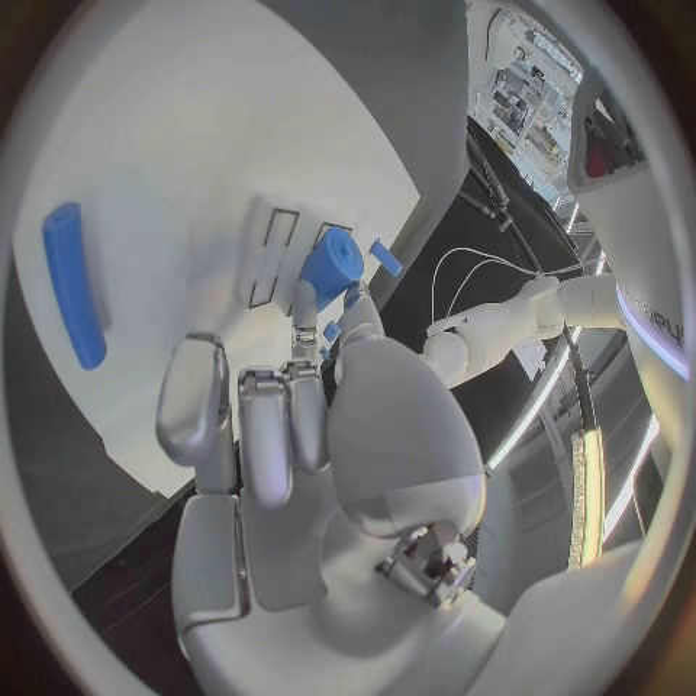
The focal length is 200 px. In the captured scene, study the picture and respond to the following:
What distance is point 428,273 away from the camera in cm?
68.7

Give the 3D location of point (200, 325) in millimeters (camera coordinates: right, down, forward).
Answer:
(-86, -11, 102)

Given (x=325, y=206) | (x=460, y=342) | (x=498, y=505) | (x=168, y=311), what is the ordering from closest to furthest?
(x=168, y=311) < (x=325, y=206) < (x=460, y=342) < (x=498, y=505)

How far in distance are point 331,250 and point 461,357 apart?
0.30 m

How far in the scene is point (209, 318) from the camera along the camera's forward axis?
105 mm

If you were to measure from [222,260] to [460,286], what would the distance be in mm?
791

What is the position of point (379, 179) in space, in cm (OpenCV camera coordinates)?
(3.5, -12.4, 15.2)

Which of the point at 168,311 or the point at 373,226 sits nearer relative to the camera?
the point at 168,311

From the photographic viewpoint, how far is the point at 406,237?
36.2cm

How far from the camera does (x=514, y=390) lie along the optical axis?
84.3 centimetres

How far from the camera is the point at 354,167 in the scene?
0.12 metres

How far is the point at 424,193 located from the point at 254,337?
1.027 ft

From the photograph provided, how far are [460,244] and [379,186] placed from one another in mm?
625

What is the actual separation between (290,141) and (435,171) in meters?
0.29

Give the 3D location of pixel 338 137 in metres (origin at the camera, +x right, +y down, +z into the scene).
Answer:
(-0.002, -0.100, 0.090)

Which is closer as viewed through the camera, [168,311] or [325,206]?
[168,311]

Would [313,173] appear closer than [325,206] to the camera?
Yes

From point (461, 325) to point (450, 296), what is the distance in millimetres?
426

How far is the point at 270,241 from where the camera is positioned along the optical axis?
0.10 m

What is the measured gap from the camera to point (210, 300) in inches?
3.86

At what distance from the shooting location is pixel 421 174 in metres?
0.21

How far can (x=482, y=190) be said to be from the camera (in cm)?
52.5

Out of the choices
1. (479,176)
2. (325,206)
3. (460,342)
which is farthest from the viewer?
(479,176)
